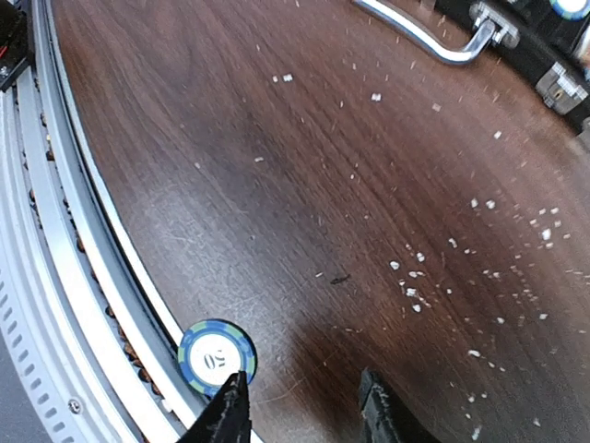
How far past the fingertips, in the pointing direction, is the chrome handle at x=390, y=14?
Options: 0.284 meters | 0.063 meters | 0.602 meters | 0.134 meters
0.134 meters
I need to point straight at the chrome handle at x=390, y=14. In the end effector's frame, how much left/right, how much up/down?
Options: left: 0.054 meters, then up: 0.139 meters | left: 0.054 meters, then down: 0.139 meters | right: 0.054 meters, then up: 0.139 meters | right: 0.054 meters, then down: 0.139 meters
right: 0.054 meters, then up: 0.139 meters
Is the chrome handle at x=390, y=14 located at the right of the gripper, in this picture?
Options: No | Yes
Yes
